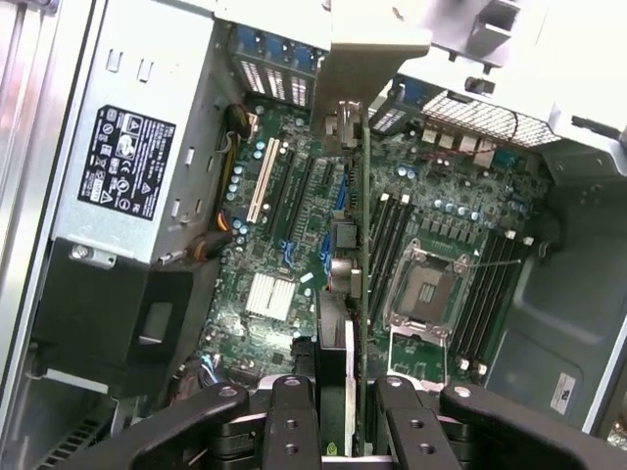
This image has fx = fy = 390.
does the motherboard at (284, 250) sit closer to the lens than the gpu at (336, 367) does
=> no
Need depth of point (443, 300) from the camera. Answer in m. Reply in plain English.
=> Point (443, 300) appears at a camera distance of 0.408 meters.
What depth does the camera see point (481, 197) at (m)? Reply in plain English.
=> The scene depth at point (481, 197) is 0.402 meters.
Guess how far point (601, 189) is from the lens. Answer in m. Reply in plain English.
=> Relative to the camera, point (601, 189) sits at a depth of 0.317 meters.
